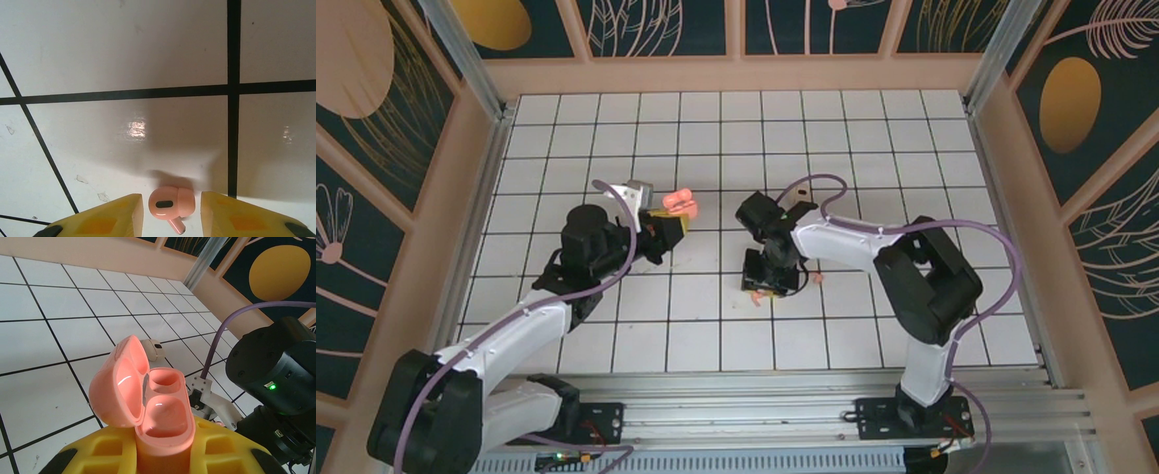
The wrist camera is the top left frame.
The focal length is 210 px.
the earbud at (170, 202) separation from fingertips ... 0.6 cm
